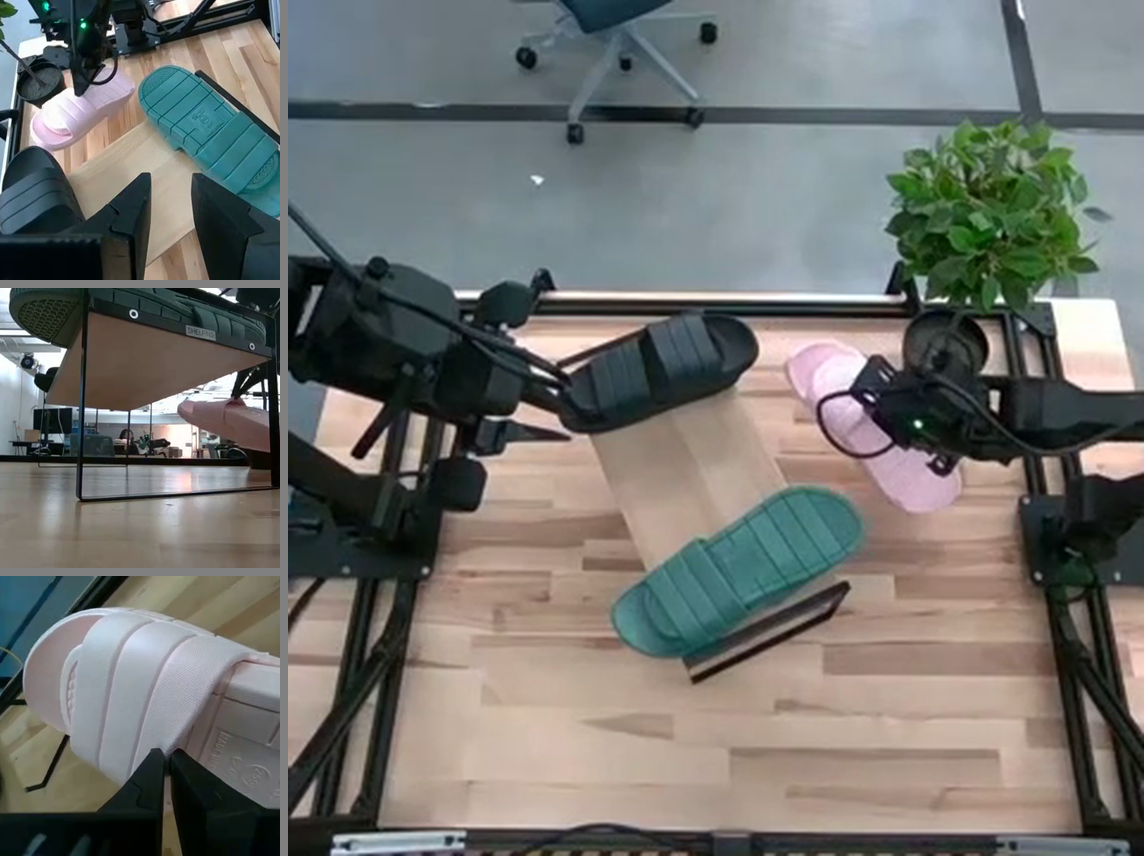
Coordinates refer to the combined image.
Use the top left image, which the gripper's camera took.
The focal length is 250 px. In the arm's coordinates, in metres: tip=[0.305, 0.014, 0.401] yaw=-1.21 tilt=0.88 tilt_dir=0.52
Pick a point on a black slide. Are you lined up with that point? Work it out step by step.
Black slide: pixel (36, 197)
Spot straight below the gripper: (202, 261)
Error right in the image: about -0.200 m
Error up in the image: about 0.060 m
Image right, in the arm's axes = (cos(yaw), sin(yaw)) = (cos(-1.21), sin(-1.21)) = (0.353, -0.936)
Image up, in the arm's axes = (-sin(yaw), cos(yaw)) = (0.936, 0.353)
Move = error right * image right + error up * image up = -0.200 * (0.353, -0.936) + 0.060 * (0.936, 0.353) = (-0.014, 0.208) m
Target = tip + move = (0.305, 0.014) + (-0.014, 0.208) = (0.291, 0.222) m
Length of the move = sqrt((-0.014)^2 + 0.208^2) = 0.208 m
Lined up (within 0.02 m)? 0.208 >= 0.02, so no
